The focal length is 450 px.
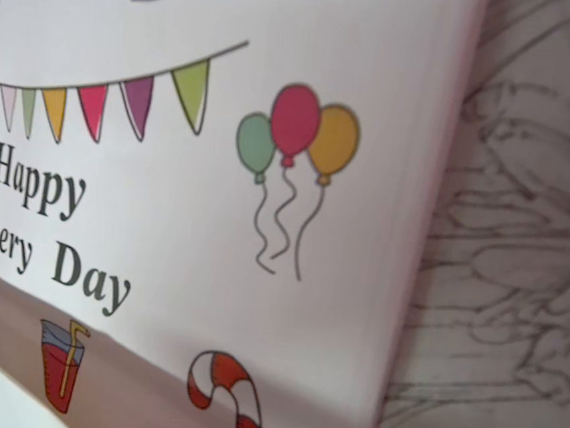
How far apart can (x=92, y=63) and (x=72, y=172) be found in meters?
0.028

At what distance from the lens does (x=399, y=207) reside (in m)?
0.090

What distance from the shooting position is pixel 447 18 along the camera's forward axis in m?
0.084

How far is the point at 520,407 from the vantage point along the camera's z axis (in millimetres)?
85

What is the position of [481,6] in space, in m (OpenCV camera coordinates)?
(0.027, -0.028, 0.083)

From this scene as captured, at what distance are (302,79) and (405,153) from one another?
0.073 ft

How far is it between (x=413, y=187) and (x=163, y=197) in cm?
5.3

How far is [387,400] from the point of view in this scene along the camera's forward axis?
0.094m

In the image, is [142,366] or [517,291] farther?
[142,366]

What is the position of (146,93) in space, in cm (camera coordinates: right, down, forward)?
(-3.3, -2.6, 10.5)

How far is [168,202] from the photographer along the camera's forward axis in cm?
10.6

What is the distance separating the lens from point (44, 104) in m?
0.121

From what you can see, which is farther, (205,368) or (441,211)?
(205,368)

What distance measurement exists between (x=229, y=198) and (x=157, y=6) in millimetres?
43

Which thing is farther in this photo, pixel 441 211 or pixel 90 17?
pixel 90 17

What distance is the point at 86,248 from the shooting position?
0.392 feet

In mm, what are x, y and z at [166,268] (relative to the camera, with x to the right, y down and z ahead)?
(-30, 13, 109)

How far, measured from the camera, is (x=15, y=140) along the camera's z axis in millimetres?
129

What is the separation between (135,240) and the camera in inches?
4.40
